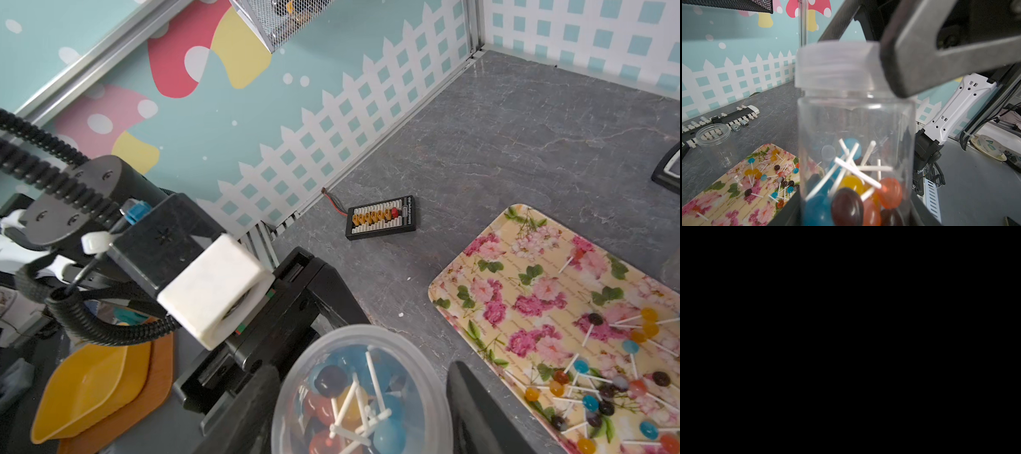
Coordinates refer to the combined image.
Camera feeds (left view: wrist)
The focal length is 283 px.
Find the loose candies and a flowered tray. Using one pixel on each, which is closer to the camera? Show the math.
Loose candies: at (609, 389), depth ≈ 32.1 cm
Flowered tray: at (509, 288), depth ≈ 41.9 cm
Comparison: 32.1 < 41.9
Closer: loose candies
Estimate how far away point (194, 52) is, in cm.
49.5
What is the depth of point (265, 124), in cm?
62.3
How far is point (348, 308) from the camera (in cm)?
17.7
